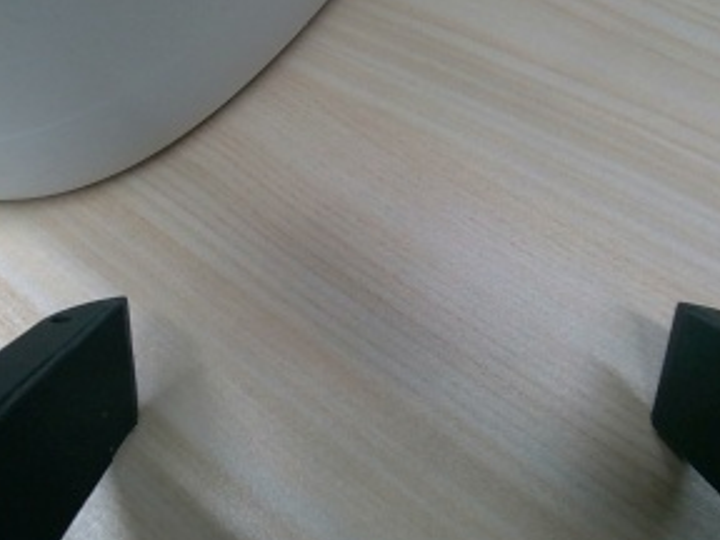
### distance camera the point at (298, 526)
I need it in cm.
That's 9.3 cm.

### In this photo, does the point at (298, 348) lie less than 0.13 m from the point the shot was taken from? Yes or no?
yes

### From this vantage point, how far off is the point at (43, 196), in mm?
Its depth is about 119 mm.

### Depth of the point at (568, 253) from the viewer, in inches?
Somewhere near 4.6 in.

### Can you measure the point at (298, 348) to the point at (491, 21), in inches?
Roughly 4.1 in in a straight line.

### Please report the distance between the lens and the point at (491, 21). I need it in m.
Looks like 0.150 m.

